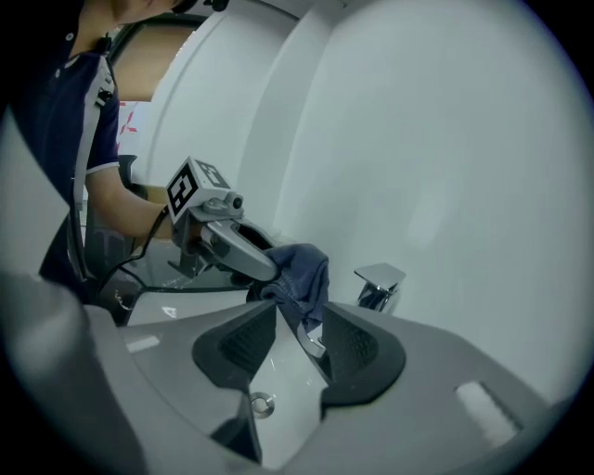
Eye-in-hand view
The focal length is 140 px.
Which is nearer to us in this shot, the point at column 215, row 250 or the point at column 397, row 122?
The point at column 215, row 250.
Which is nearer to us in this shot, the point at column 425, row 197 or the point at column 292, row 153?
The point at column 425, row 197.
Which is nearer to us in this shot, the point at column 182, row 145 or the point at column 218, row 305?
The point at column 218, row 305.
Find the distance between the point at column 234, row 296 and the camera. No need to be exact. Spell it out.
Twenty-nine centimetres.
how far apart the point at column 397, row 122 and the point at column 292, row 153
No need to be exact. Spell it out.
Forty-three centimetres.
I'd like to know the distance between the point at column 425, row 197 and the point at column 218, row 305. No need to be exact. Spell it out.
Forty-four centimetres.
